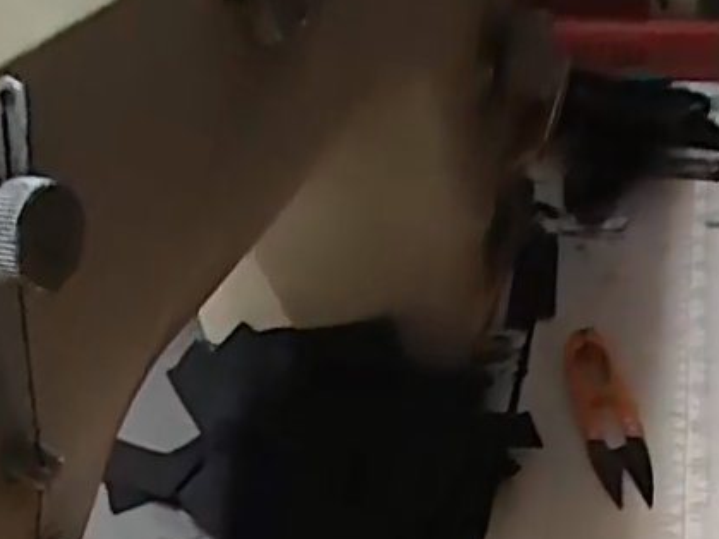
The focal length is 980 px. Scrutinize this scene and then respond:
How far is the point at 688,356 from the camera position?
0.441 metres

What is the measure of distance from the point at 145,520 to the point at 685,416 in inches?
8.98

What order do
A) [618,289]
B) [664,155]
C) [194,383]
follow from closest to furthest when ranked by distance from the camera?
[194,383] < [618,289] < [664,155]

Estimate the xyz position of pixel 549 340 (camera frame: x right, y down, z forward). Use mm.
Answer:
(89, 33, 452)

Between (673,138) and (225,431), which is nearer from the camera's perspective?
(225,431)

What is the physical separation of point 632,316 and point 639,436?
0.081 meters

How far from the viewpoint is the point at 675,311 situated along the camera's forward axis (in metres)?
0.471

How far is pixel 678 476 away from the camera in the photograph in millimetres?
380

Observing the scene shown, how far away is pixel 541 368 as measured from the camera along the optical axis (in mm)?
437

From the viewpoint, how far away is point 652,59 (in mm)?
935

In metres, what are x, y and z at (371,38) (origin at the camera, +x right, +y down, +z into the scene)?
(0.005, -0.088, 0.377)

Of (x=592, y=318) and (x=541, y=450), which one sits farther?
(x=592, y=318)

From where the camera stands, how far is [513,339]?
46.5 centimetres

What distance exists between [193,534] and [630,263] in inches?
10.66

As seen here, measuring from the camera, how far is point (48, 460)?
15.8 centimetres

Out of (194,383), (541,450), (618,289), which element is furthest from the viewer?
(618,289)

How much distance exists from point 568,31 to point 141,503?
0.692m

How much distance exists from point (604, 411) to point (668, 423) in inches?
1.08

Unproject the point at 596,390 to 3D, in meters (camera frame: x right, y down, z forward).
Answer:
(0.105, 0.054, 0.426)

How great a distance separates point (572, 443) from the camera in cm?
39.6

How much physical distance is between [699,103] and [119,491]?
1.385ft

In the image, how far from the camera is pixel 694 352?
44.4 centimetres

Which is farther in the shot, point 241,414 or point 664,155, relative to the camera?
point 664,155
